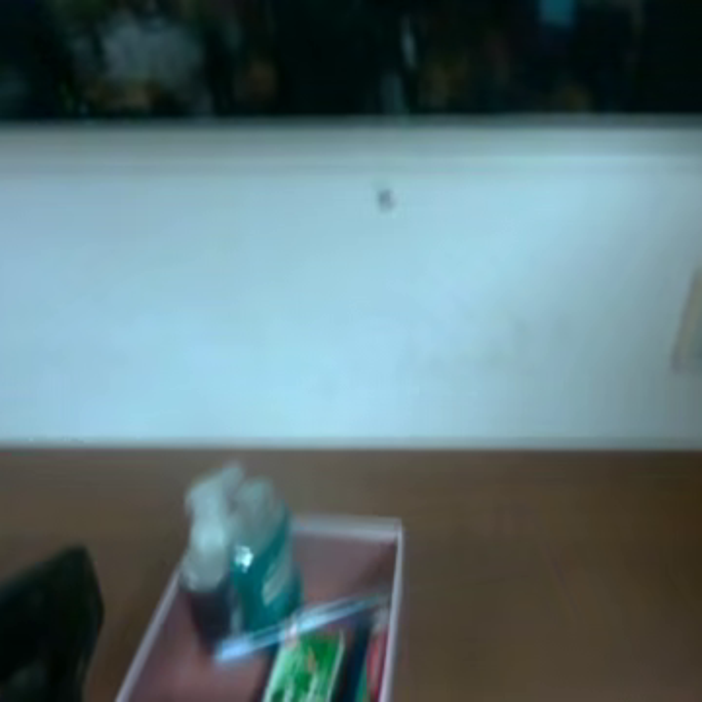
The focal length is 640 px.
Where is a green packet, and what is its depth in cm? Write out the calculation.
Position in the image: (307, 660)
Opposite edges: (273, 667), (340, 667)
Span in pixels = 340 - 273 = 67 px
True span ≈ 5.7 cm
Depth = focal length * true span / span in pixels = 640 * 5.7 / 67 = 54.4 cm
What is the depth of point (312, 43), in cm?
58.1
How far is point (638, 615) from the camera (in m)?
0.618
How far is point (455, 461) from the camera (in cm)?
80.5
